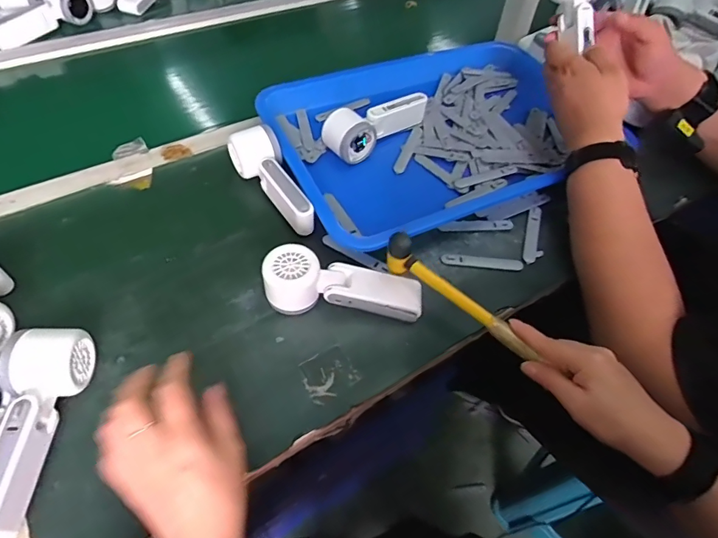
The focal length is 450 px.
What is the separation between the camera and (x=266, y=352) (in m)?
0.45

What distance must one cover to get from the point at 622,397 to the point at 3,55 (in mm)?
1000

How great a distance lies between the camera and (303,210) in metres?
0.52

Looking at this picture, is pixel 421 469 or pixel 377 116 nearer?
pixel 377 116

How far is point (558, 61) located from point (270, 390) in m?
0.53

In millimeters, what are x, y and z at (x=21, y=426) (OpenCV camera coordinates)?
(-266, 124, 357)

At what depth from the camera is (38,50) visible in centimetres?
78.9

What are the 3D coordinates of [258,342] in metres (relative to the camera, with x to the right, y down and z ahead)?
(-0.102, 0.075, 0.460)

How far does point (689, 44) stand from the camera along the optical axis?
808 mm

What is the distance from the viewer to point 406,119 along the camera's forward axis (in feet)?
2.16

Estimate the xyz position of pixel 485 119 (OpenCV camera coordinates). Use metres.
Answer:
(0.192, -0.227, 0.688)

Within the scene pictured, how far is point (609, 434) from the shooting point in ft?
1.21

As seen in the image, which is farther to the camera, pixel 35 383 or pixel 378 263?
pixel 378 263

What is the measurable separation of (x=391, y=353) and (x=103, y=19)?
84.0 centimetres

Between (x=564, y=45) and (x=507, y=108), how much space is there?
5.85 inches

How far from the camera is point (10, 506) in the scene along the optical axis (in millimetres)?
349

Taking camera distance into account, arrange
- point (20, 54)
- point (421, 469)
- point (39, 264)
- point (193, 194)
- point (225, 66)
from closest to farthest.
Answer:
point (39, 264)
point (193, 194)
point (20, 54)
point (421, 469)
point (225, 66)

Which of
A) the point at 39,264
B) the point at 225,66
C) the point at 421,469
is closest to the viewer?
the point at 39,264

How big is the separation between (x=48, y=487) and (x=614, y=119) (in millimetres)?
678

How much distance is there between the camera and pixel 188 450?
12.56 inches

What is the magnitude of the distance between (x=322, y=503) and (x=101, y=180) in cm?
75.3

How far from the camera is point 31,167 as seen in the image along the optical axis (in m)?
0.88

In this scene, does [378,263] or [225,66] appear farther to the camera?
[225,66]
